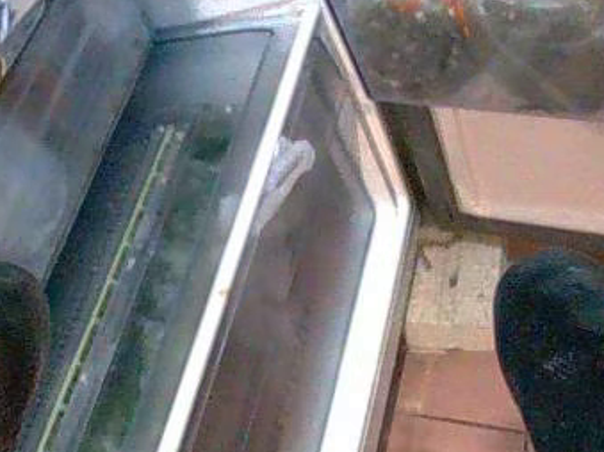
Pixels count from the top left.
Input: please estimate depth for point (x=122, y=146)
Output: 53.3 cm
Input: Range to point (x=375, y=66)?
Output: 39.7 cm
Input: Could you estimate how far point (x=405, y=95) is from the camera?
Output: 41.0 cm
Input: How far from point (x=375, y=66) is point (x=405, y=95)?
Output: 2.5 cm
Input: Does point (x=253, y=139) fall at a range of less than 60 cm from the camera? Return a boolean.
Output: true
Input: What is the distance between point (x=419, y=328) and point (x=29, y=168), measured point to point?
Output: 45.0 cm
